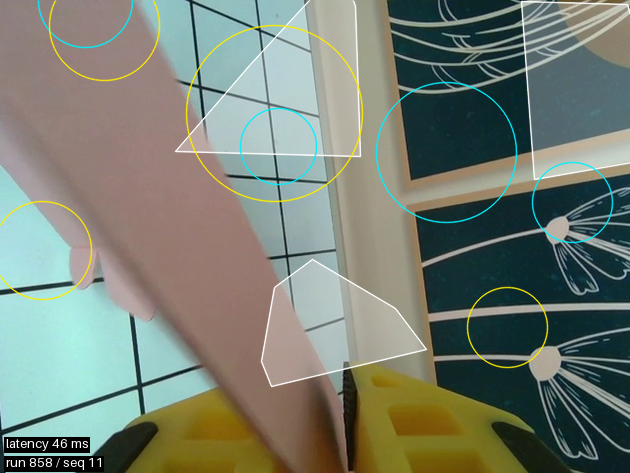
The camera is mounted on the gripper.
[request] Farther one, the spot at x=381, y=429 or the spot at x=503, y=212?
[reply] the spot at x=503, y=212
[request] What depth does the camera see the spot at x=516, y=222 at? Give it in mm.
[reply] 444 millimeters
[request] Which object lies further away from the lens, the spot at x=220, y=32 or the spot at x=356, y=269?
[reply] the spot at x=356, y=269
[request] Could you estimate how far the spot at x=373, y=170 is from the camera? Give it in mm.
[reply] 567 millimeters
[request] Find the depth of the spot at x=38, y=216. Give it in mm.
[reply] 307 millimeters
